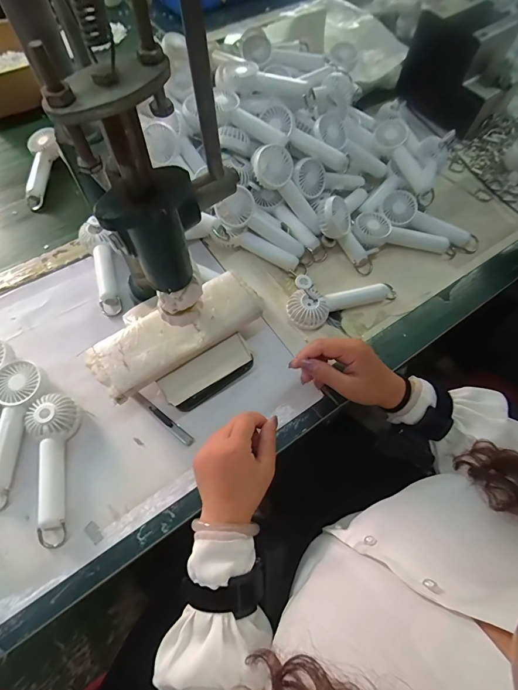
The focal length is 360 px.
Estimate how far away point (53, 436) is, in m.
0.388
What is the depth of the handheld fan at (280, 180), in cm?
53.4
